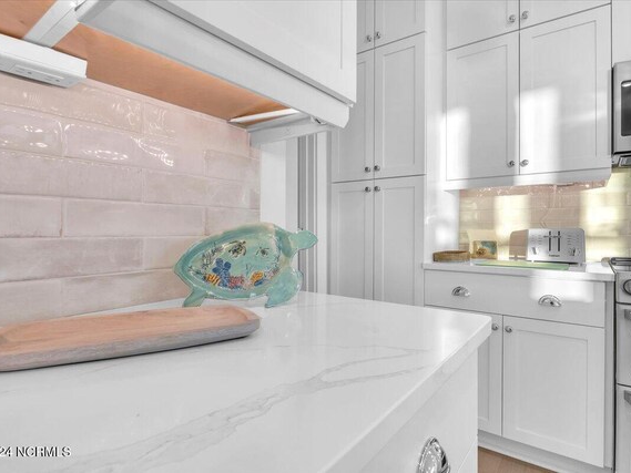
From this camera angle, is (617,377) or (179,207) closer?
(179,207)

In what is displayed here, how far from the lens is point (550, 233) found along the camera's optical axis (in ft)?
6.66

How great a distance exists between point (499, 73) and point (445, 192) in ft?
2.40

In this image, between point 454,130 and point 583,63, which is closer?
point 583,63

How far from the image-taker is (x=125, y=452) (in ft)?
0.93

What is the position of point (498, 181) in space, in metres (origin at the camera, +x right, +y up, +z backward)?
(1.06, 0.32, -2.02)

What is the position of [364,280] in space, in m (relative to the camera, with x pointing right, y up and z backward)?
(0.32, -0.29, -2.31)

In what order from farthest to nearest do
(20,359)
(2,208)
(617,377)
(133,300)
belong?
(617,377), (133,300), (2,208), (20,359)

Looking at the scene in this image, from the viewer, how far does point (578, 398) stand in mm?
1588

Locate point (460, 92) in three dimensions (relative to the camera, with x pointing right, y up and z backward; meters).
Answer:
(0.89, 0.88, -2.15)

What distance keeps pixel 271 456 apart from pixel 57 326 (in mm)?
472

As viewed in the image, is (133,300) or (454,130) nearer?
(133,300)

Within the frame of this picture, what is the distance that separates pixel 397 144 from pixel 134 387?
80.8 inches

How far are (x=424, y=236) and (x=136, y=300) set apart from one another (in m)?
1.62

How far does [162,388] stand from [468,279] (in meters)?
1.79

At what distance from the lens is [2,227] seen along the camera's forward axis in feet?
2.15

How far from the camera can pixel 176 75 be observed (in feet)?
2.37

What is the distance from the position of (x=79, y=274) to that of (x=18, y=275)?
10 centimetres

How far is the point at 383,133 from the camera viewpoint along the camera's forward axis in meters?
2.24

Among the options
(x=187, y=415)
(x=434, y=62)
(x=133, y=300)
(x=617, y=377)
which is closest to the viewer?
(x=187, y=415)

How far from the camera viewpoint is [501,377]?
180cm

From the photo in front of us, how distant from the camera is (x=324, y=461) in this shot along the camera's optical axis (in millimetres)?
274

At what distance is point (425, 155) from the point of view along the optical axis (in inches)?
81.2
